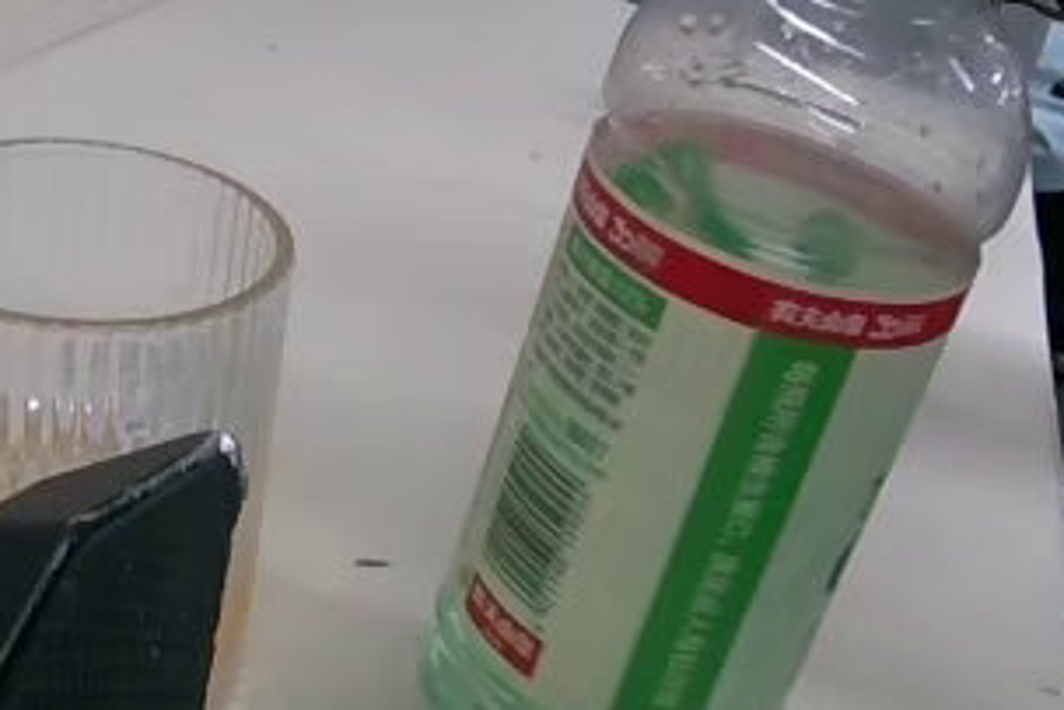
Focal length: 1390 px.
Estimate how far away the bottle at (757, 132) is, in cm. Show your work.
Actual size ≈ 5.6 cm
Edge pixels: (612, 67), (985, 236)
Apparent size = √((985 − 612)² + (236 − 67)²) = 409 px
Depth = focal length × actual size / apparent size = 1390 × 5.6 / 409 = 19.0 cm
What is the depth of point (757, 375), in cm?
18.6
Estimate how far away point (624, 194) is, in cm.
18.6
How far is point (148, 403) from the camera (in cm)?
21.3
